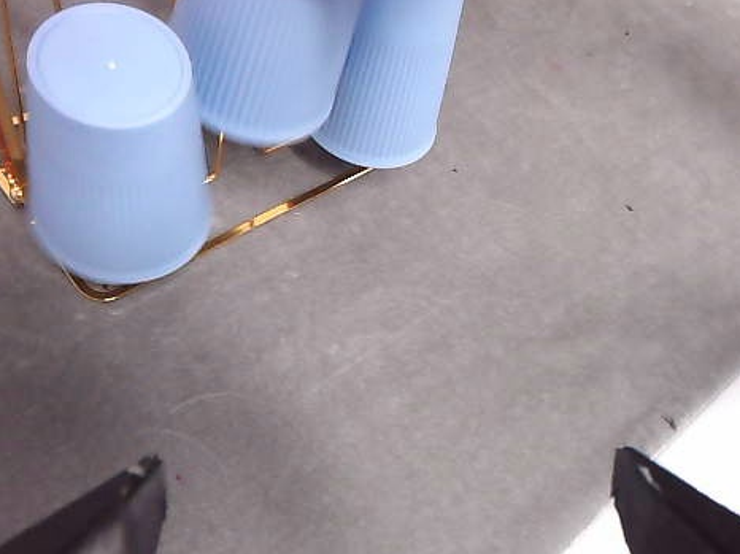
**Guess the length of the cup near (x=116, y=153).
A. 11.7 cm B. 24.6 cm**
A

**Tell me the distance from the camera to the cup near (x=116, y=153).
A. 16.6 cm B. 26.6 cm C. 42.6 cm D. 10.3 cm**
B

